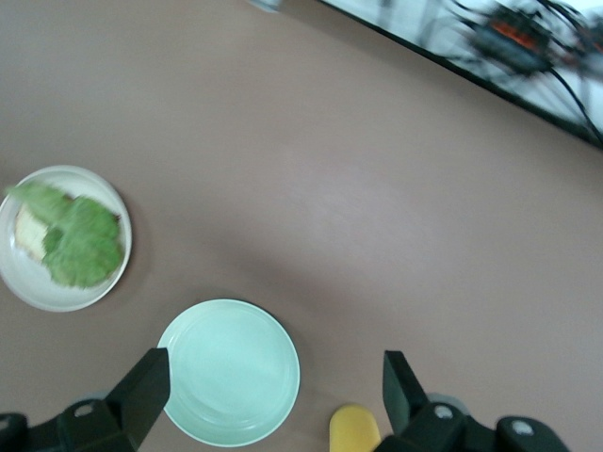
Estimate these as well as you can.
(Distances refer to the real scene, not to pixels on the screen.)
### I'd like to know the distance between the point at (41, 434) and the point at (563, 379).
58 centimetres

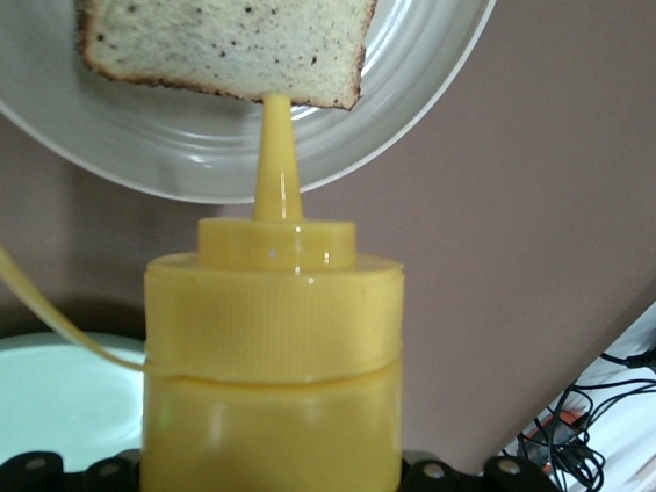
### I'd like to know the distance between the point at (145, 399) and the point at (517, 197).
27 centimetres

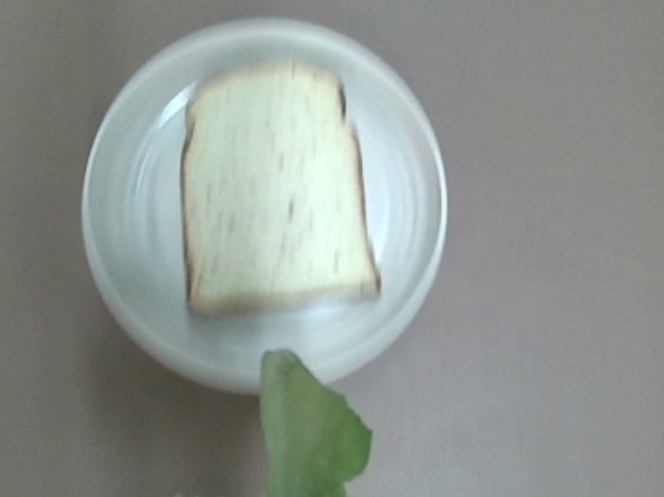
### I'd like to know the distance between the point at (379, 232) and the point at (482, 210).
6 centimetres

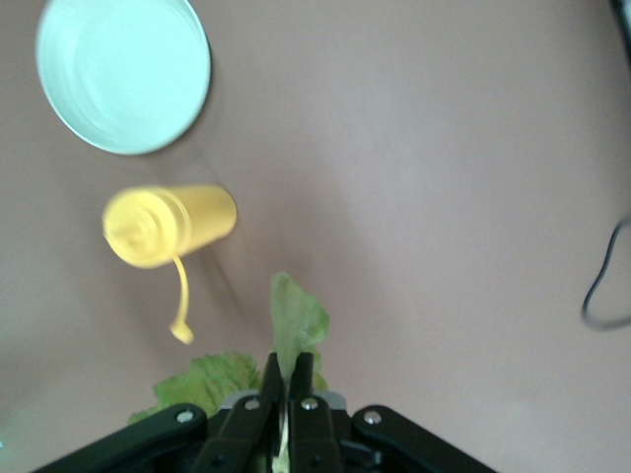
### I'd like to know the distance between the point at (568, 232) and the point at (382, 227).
21 centimetres

